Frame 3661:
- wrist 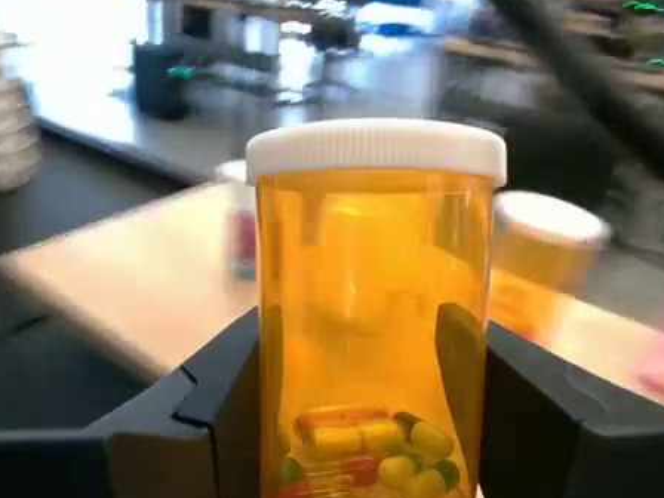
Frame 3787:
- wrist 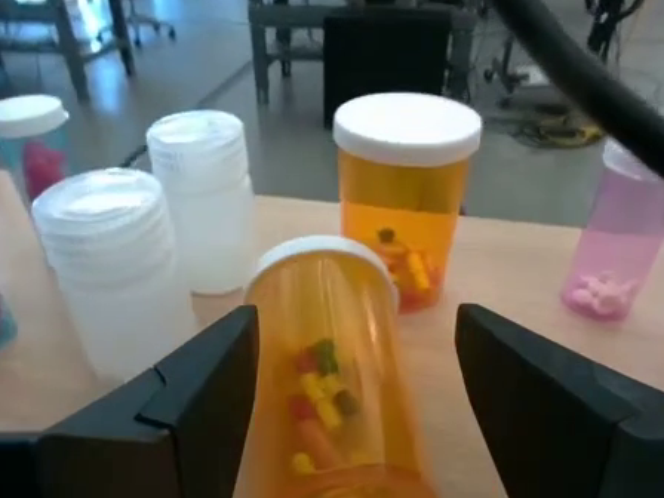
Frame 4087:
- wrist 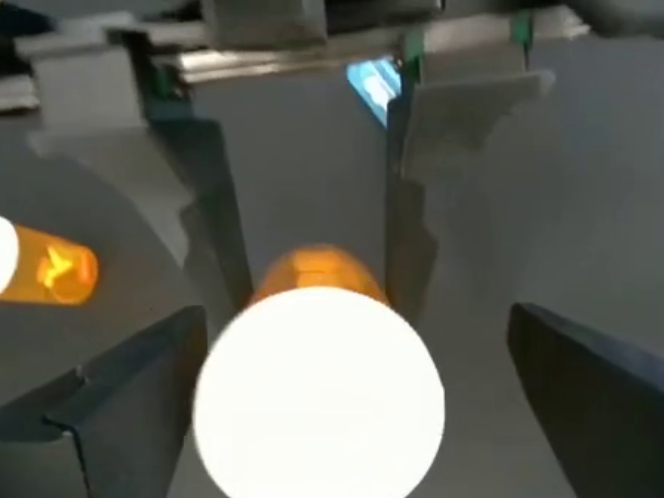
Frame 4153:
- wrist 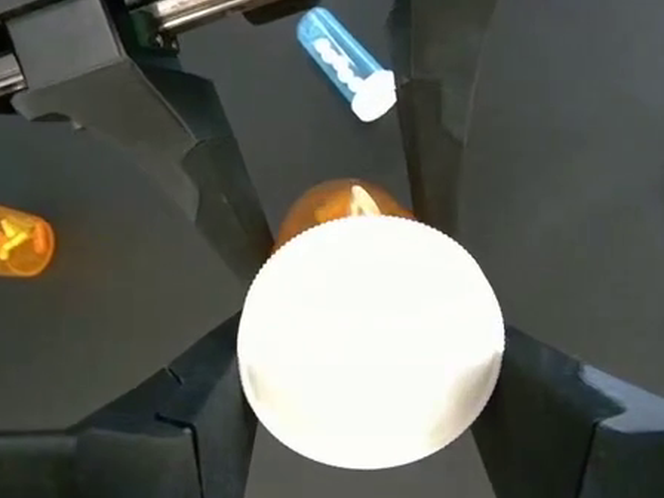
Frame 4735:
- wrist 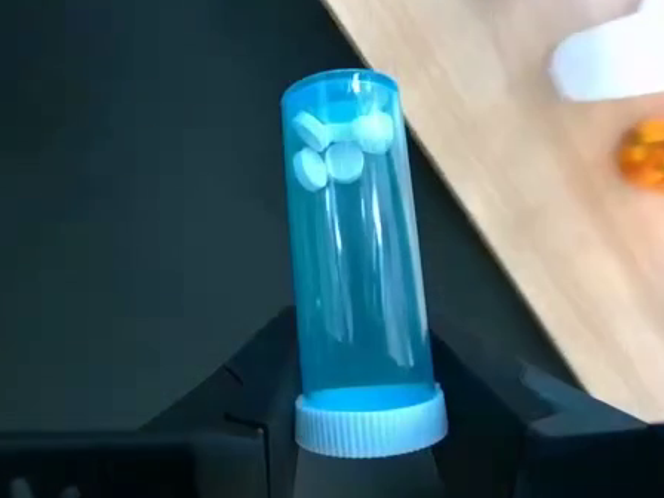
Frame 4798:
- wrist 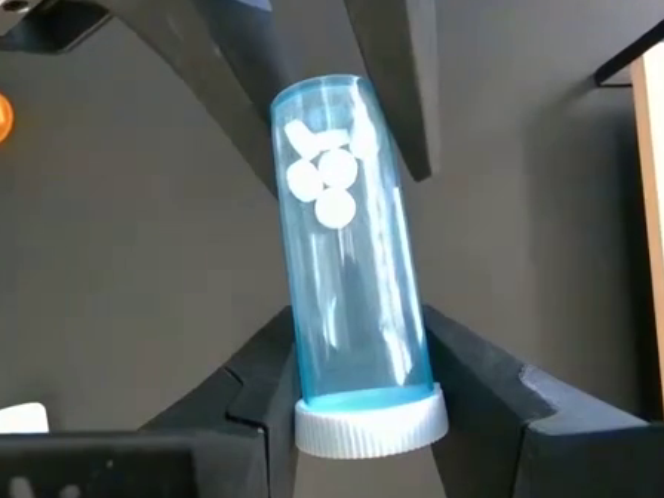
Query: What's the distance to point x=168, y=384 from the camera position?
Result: 296 mm
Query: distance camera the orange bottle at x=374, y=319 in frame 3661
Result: 73 mm
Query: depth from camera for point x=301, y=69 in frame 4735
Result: 280 mm
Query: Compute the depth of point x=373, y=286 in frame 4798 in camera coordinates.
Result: 80 mm
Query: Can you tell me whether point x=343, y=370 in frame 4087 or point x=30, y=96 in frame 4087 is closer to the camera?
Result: point x=343, y=370 in frame 4087
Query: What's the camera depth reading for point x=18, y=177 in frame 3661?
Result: 431 mm
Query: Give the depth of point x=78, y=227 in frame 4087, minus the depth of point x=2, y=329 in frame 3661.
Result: 41 mm
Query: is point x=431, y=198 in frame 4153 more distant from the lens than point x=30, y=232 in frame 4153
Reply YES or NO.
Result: NO
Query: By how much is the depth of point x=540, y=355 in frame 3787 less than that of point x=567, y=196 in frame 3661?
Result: 2151 mm
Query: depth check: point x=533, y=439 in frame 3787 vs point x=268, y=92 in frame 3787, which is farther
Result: point x=268, y=92 in frame 3787
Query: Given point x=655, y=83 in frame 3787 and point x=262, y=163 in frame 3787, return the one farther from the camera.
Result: point x=655, y=83 in frame 3787
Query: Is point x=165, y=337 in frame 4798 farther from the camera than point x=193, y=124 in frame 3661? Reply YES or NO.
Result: NO
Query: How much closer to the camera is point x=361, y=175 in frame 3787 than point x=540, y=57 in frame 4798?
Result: 178 mm
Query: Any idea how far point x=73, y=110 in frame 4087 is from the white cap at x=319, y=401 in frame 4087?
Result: 77 mm
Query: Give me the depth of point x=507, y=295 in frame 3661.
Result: 243 mm
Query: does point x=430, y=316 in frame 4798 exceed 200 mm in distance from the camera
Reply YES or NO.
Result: NO
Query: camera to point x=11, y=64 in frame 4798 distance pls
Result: 304 mm
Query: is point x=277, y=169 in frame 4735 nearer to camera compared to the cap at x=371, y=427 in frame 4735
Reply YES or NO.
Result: NO
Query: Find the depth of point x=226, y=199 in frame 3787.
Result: 160 mm
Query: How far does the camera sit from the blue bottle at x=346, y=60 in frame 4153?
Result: 238 mm
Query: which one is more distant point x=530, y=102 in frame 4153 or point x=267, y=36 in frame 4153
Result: point x=267, y=36 in frame 4153
